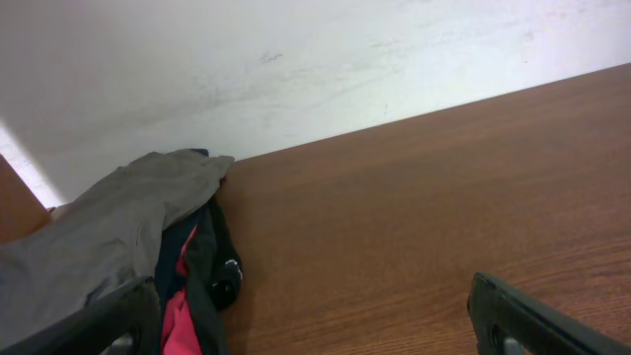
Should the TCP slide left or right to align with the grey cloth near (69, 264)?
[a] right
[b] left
b
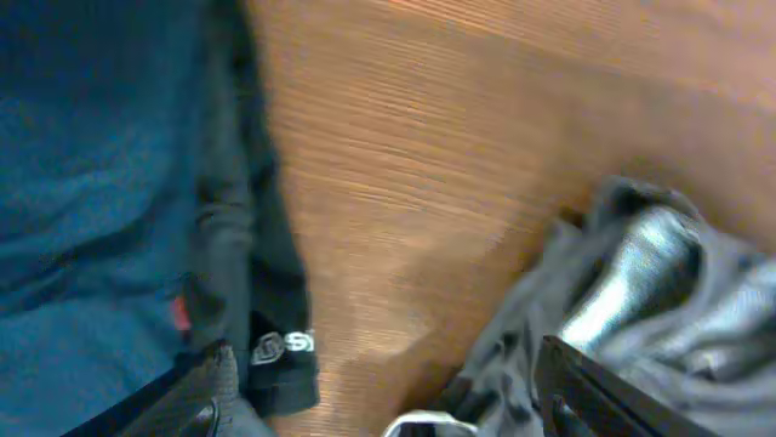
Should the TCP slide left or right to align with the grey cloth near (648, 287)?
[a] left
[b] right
b
